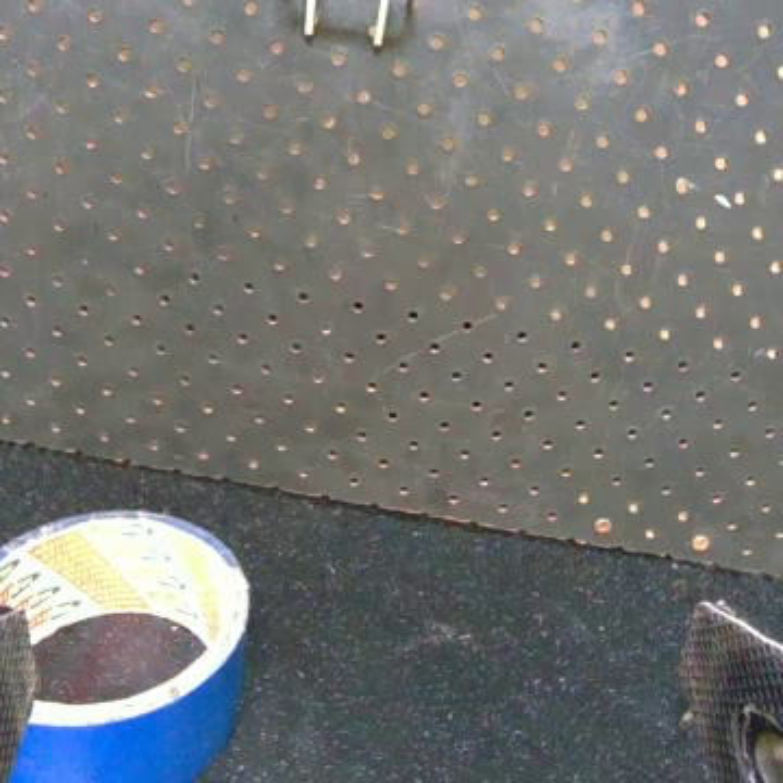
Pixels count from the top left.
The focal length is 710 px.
how far is the tape roll off the gripper centerline, left or right?

9.9 cm to the left.

Can you tell how far the tape roll is from the camera?

26.3 cm.

